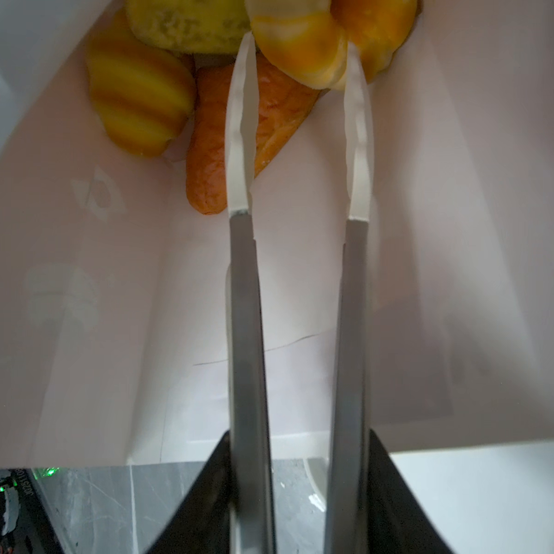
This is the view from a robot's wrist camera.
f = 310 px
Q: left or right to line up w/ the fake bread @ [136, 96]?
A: Left.
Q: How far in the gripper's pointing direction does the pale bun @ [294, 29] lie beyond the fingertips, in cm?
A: 8 cm.
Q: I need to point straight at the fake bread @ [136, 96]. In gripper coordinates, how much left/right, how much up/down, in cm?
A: 8 cm to the left; 9 cm up.
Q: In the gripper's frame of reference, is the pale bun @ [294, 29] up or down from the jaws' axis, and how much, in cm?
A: 11 cm up.
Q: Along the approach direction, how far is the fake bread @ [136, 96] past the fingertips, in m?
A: 0.12 m.
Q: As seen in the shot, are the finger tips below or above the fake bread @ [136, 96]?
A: Below.
